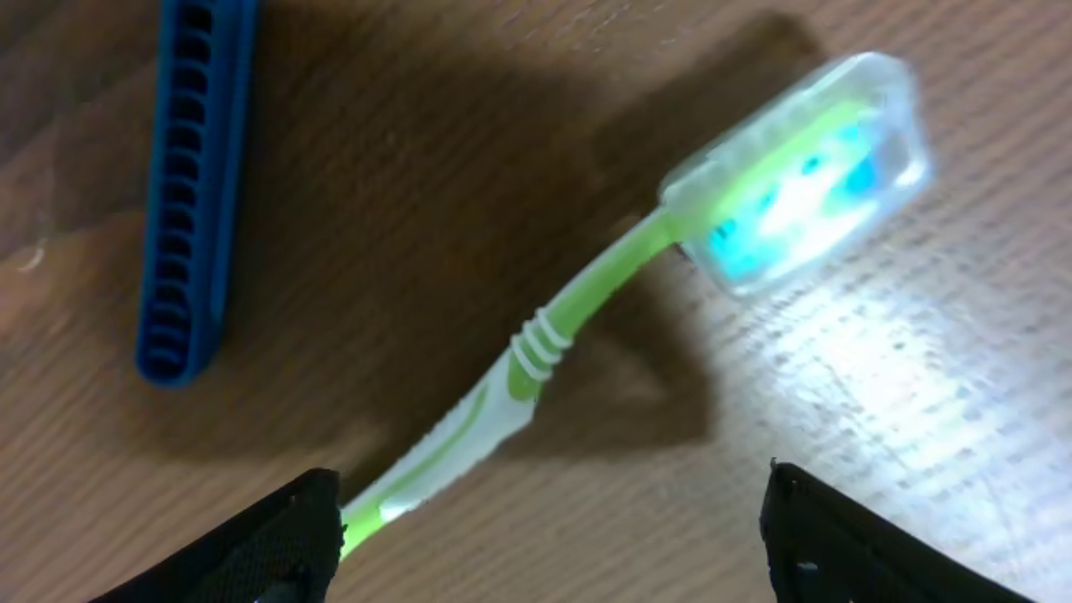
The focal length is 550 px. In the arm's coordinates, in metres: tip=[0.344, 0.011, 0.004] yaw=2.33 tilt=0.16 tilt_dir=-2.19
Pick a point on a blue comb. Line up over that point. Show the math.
Blue comb: at (198, 176)
Spot straight below the gripper: (535, 448)
Gap right in the image ≈ -0.054 m
Gap up in the image ≈ 0.054 m
Image right, in the arm's axes = (cos(yaw), sin(yaw)) = (cos(2.33), sin(2.33)) = (-0.688, 0.725)
Image up, in the arm's axes = (-sin(yaw), cos(yaw)) = (-0.725, -0.688)
Move = gap right · image right + gap up · image up = -0.054 · (-0.688, 0.725) + 0.054 · (-0.725, -0.688) = (-0.002, -0.076) m
New position = tip + move = (0.344, 0.011) + (-0.002, -0.076) = (0.342, -0.065) m
Length of the move = √((-0.002)² + (-0.076)²) = 0.076 m
Lined up before moving (within 0.02 m)? 0.076 ≥ 0.02, so no
